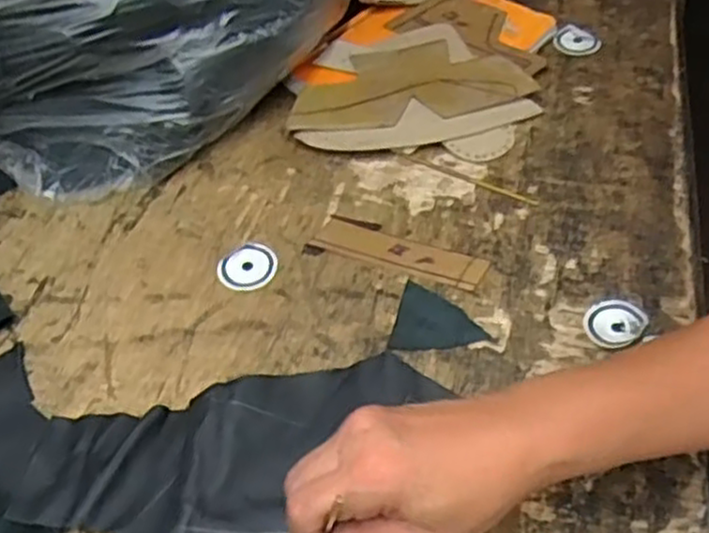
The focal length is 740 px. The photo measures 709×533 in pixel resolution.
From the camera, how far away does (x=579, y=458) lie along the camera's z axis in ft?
1.04

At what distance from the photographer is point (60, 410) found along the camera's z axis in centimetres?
43.0

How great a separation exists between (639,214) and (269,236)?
0.831 ft

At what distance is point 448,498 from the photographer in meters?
0.30

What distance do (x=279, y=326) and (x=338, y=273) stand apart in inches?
2.09

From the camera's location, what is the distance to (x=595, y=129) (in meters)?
0.56

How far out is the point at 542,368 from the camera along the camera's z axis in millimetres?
432

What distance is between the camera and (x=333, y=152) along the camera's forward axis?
55.4cm

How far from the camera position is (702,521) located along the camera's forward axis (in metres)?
0.37

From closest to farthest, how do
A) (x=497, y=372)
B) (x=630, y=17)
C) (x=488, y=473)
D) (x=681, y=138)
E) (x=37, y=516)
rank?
(x=488, y=473) < (x=37, y=516) < (x=497, y=372) < (x=681, y=138) < (x=630, y=17)

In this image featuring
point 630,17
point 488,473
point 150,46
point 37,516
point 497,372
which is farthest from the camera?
point 630,17

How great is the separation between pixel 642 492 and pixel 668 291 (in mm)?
136

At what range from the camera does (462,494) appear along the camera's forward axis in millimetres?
306

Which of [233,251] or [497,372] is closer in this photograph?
[497,372]

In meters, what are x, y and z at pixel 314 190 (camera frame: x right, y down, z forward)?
(-0.029, -0.055, 0.535)

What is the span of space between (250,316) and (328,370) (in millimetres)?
68

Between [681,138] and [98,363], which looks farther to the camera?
[681,138]

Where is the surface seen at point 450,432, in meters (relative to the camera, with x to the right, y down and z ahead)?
(0.041, 0.071, 0.317)

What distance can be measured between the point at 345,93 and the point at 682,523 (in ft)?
1.24

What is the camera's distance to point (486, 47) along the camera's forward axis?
61.2 centimetres

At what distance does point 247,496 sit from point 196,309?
0.14m

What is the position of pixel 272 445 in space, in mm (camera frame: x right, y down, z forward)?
(-45, 97, 401)

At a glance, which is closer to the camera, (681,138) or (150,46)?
(150,46)
